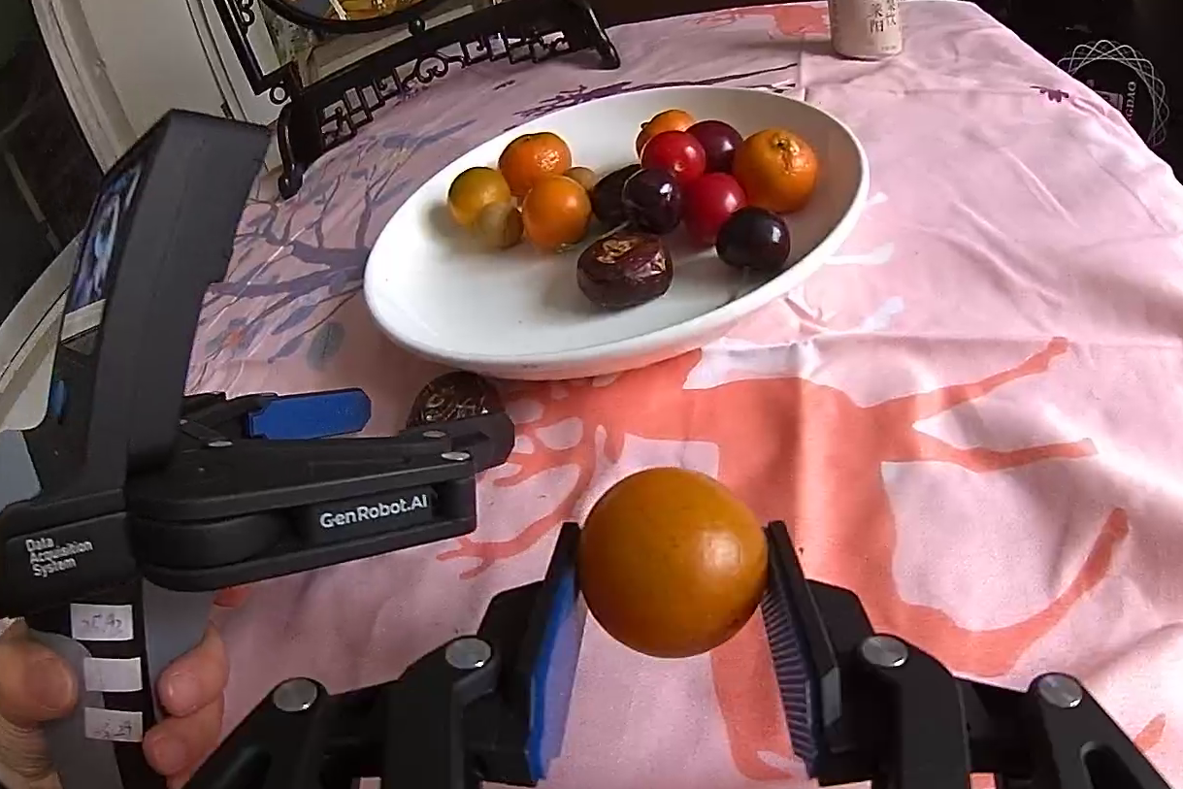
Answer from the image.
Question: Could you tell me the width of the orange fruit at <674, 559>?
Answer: It's about 1.4 inches across.

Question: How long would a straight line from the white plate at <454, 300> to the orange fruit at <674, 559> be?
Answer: They're about 8.8 inches apart.

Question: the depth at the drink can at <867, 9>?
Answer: Around 16.2 inches.

